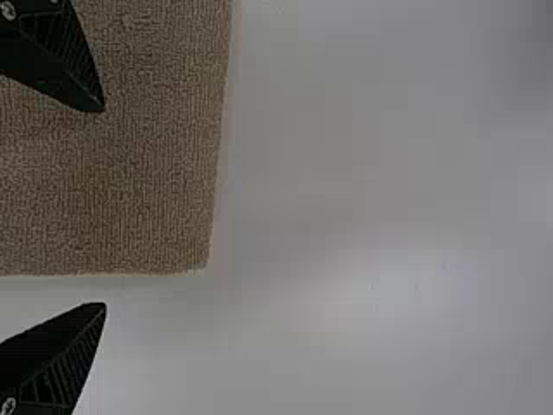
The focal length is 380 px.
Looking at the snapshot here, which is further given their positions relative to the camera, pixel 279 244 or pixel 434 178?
pixel 434 178

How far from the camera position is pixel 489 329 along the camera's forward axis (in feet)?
1.173

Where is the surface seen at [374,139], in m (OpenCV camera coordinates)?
(0.067, -0.047, 0.263)

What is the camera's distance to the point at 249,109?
22.7cm

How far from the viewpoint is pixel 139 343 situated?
0.778ft

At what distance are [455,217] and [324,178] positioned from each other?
12.5cm

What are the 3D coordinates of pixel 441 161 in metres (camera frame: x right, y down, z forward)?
(0.124, -0.035, 0.289)

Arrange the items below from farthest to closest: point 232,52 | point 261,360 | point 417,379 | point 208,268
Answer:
point 417,379
point 261,360
point 208,268
point 232,52

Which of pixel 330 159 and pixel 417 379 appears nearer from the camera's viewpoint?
pixel 330 159

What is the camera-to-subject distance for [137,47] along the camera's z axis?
0.180 meters

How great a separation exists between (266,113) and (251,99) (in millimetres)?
13

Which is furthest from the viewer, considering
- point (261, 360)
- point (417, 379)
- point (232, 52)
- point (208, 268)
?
point (417, 379)

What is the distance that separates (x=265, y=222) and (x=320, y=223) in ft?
0.135

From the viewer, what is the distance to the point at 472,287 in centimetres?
33.5

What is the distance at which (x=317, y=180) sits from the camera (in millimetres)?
255

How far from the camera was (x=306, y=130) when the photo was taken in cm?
24.4

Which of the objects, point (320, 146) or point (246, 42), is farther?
point (320, 146)

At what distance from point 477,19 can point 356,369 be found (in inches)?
10.95

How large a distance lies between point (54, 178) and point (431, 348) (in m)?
0.322

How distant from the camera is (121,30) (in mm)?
177

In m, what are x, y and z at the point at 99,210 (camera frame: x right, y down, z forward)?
(-0.093, 0.001, 0.192)

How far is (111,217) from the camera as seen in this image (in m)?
0.194

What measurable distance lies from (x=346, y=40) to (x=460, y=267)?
209 mm
